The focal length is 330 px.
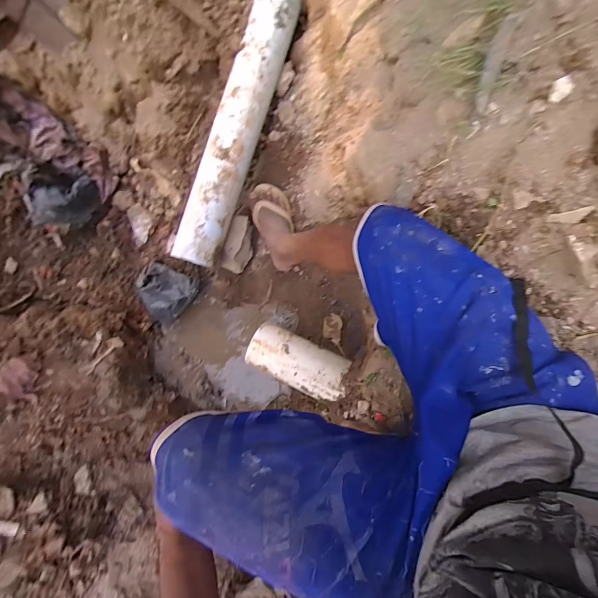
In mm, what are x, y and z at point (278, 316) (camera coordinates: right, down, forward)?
(-62, 53, 984)

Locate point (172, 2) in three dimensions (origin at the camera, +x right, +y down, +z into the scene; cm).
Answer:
(-29.3, -68.5, 76.9)

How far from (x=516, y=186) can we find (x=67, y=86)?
110.6 cm

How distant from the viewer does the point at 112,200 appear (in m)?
0.991

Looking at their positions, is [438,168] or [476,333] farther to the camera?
[438,168]

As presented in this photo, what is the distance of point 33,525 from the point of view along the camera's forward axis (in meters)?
0.605

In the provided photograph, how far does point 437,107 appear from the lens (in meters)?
0.571

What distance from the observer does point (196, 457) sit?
1.080 ft

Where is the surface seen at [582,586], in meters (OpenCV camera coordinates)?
(0.192, 0.195, 0.226)

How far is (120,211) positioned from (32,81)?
37.0cm

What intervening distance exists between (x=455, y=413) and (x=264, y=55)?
876 mm

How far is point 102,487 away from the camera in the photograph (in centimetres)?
67.9

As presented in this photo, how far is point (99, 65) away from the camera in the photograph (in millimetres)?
829

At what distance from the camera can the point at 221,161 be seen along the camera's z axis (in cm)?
80.8

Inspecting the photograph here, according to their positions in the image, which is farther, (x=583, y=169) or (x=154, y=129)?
(x=154, y=129)

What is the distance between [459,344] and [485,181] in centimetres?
25.9

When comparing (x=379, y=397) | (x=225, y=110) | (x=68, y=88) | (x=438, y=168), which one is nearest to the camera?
(x=438, y=168)

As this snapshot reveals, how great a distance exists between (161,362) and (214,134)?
640 millimetres

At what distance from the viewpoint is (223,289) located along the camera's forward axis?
0.983 meters

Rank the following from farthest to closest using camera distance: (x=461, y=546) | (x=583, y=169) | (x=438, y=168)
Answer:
(x=438, y=168), (x=583, y=169), (x=461, y=546)

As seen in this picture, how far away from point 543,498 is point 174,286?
89.6cm

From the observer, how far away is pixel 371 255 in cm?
52.6

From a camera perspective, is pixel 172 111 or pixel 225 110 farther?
pixel 172 111
